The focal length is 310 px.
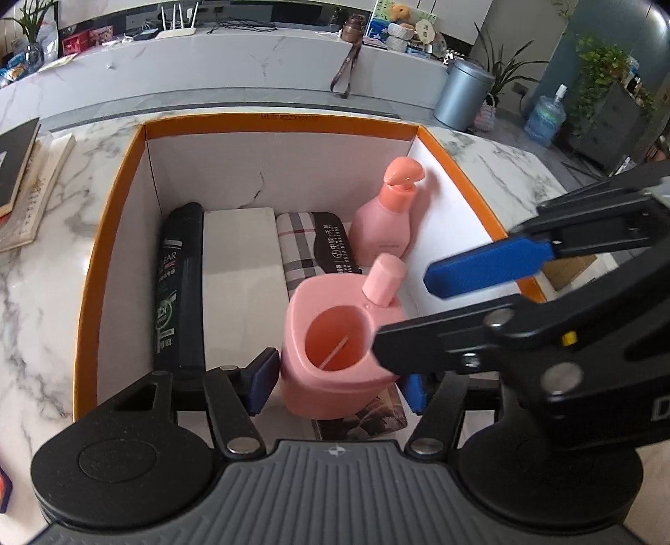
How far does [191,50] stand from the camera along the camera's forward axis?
1059 millimetres

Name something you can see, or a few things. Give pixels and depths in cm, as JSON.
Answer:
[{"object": "orange box", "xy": [277, 126], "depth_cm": 19.4}, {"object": "pink cup holder", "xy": [335, 344], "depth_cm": 13.3}]

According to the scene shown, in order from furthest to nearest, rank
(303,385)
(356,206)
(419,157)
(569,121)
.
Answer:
(569,121)
(356,206)
(419,157)
(303,385)

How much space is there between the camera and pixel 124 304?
0.427 ft

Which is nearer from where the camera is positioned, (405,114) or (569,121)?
(405,114)

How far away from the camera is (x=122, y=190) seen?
0.427 feet

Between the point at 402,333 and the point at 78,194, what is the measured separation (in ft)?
1.196

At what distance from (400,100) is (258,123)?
1.736 meters

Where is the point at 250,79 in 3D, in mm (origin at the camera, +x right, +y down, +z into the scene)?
(-432, -1006, 1293)

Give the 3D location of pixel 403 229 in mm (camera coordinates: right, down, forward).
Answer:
(53, -39, 243)

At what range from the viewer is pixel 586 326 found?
0.047m

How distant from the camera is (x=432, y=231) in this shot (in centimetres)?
22.9

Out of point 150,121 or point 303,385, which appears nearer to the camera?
point 303,385

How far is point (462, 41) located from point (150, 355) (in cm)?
226.5

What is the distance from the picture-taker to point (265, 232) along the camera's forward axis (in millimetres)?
233

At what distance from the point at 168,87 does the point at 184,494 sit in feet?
5.634

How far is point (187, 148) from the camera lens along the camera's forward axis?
185 mm

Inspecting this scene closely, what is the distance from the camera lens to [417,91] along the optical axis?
5.069ft
